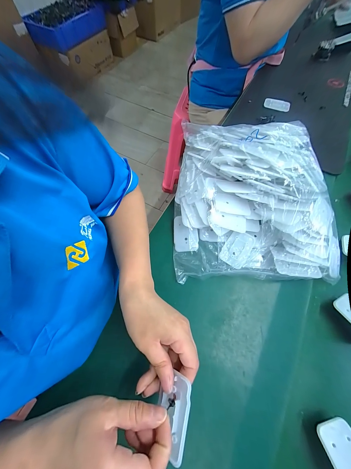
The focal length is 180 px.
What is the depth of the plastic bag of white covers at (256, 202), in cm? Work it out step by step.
Opposite edges: (173, 220), (335, 220)
Real size ≈ 30.9 cm
Apparent size = 335 − 173 = 162 px
Depth = focal length × real size / apparent size = 180 × 30.9 / 162 = 34.3 cm
